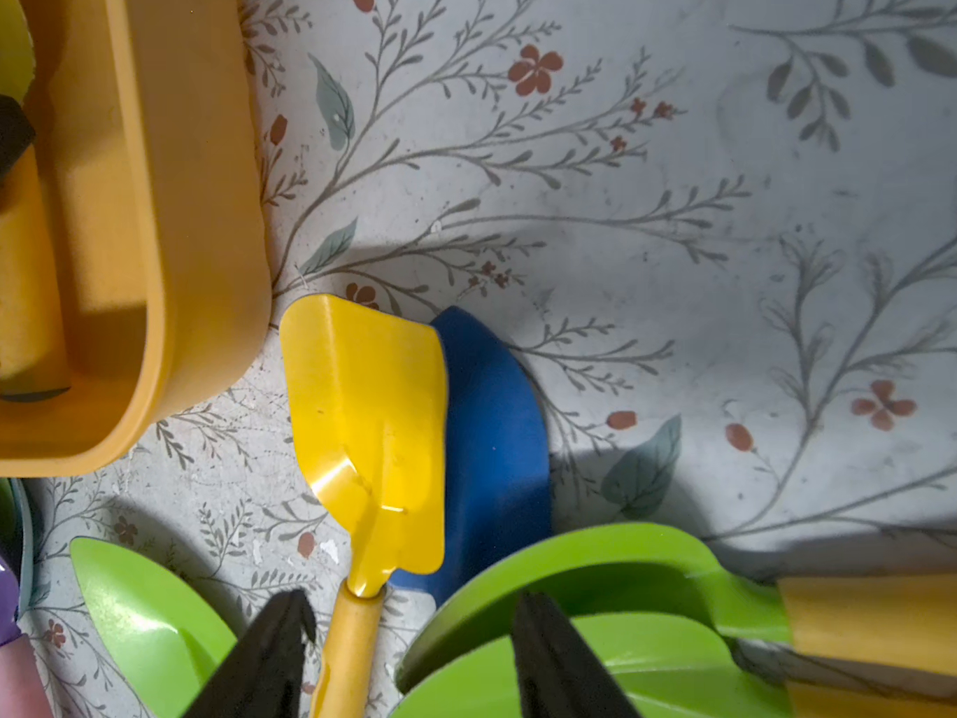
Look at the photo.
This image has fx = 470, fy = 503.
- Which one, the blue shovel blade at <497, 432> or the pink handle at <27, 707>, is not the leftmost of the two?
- the blue shovel blade
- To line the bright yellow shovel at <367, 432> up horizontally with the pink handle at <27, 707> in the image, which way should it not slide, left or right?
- right
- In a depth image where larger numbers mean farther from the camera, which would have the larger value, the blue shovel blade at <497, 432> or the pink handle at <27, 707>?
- the pink handle
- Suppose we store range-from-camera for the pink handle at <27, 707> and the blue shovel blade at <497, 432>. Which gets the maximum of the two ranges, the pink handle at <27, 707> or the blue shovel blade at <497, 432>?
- the pink handle
